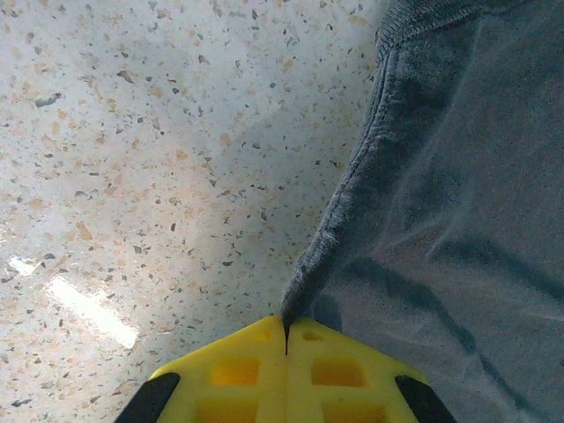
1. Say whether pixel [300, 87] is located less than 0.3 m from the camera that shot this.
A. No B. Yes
B
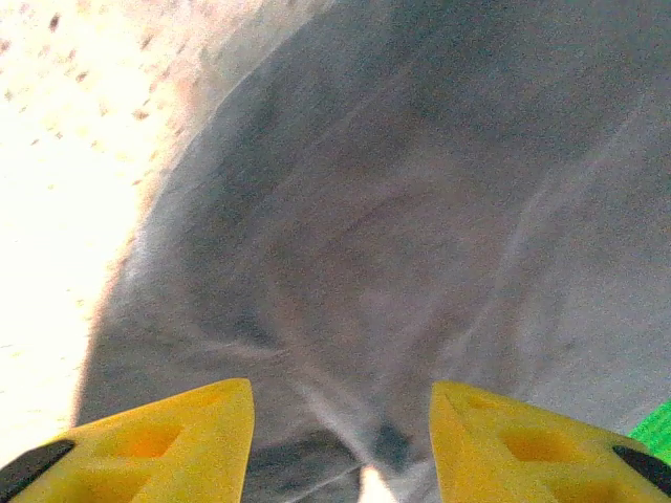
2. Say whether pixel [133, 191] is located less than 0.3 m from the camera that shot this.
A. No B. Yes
B
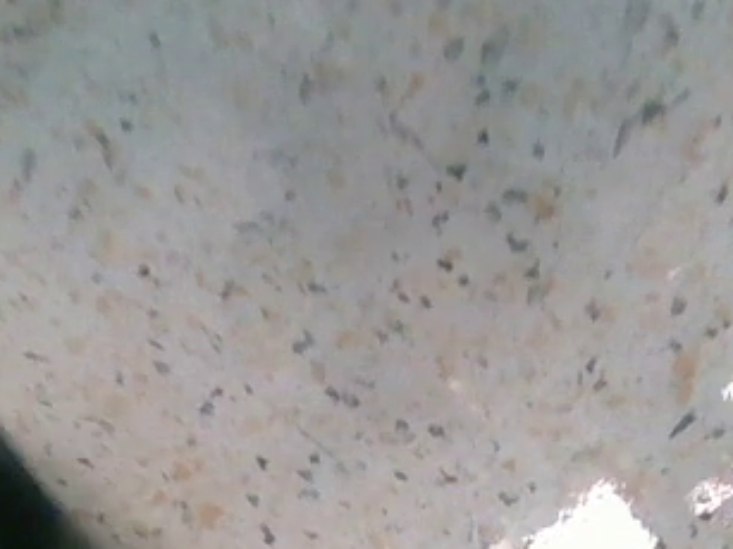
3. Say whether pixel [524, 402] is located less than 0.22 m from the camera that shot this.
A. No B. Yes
B
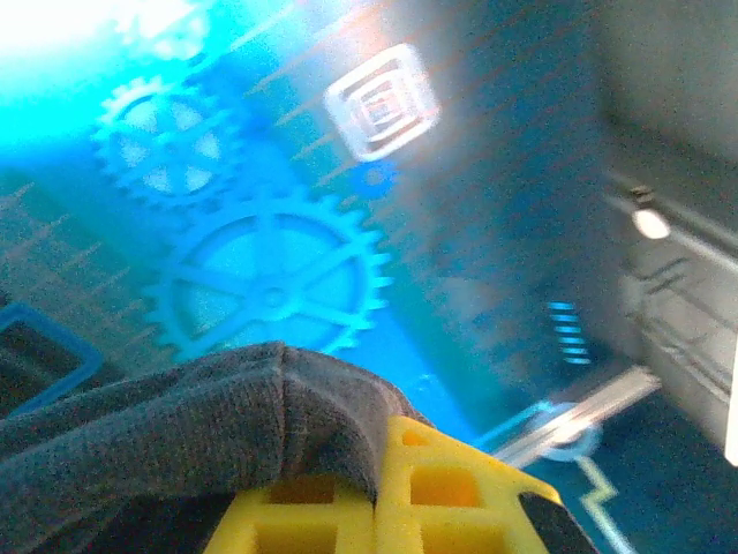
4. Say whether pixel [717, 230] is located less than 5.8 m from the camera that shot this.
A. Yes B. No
A
